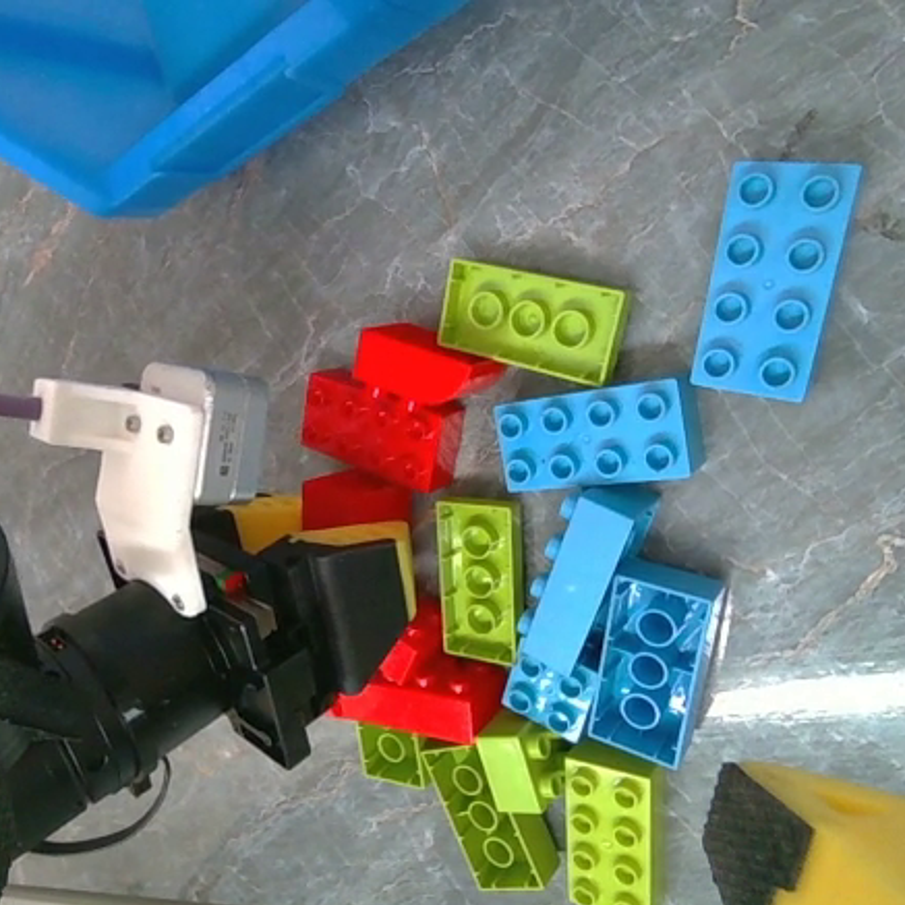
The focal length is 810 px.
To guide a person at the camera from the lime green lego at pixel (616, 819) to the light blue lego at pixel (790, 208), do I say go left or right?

right

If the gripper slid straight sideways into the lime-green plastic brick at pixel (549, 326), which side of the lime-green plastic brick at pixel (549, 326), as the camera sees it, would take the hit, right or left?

left

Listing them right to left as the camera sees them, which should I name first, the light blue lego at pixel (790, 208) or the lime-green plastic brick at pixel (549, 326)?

the light blue lego

